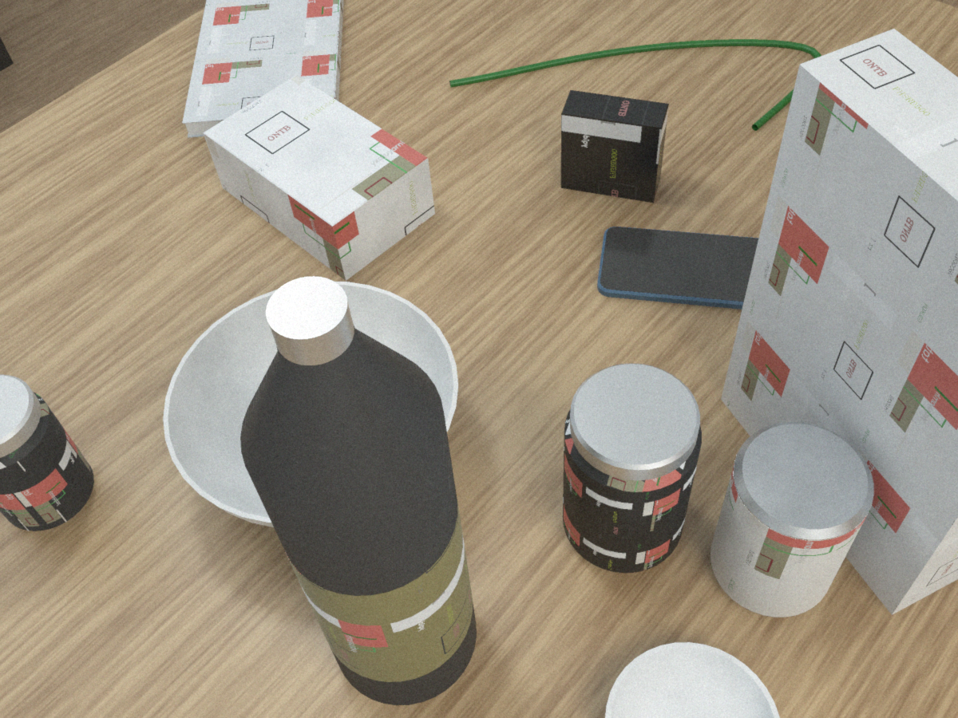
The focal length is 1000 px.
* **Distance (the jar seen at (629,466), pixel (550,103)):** 19 in.
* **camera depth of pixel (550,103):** 36 in.
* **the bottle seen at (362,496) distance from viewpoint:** 16 in.
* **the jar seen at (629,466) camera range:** 21 in.
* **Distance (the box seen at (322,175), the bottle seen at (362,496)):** 17 in.
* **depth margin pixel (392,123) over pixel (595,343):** 7 in.
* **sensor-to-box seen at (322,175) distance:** 31 in.
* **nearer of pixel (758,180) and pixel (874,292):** Pixel (874,292).
